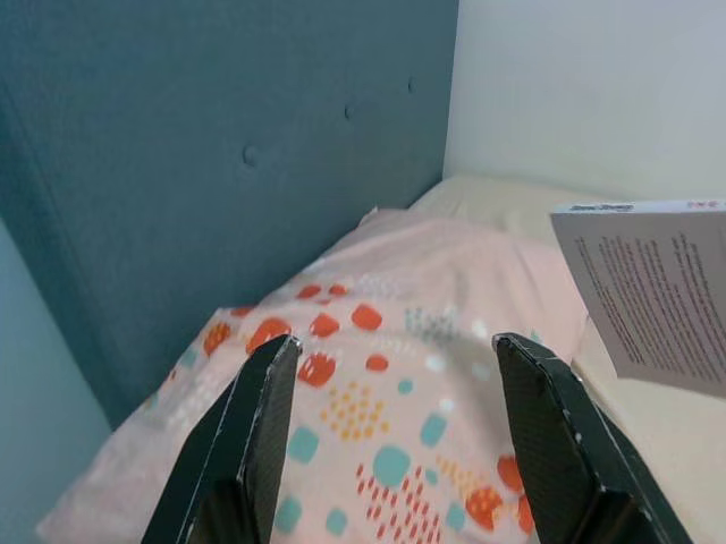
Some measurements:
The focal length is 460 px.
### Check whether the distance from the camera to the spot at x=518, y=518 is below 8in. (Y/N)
N

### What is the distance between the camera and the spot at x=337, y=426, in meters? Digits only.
0.372

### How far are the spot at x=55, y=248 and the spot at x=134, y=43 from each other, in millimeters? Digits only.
180

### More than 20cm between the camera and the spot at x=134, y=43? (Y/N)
Y

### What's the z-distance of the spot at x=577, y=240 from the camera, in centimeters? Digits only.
29.2

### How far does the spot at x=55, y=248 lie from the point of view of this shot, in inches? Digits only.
14.9

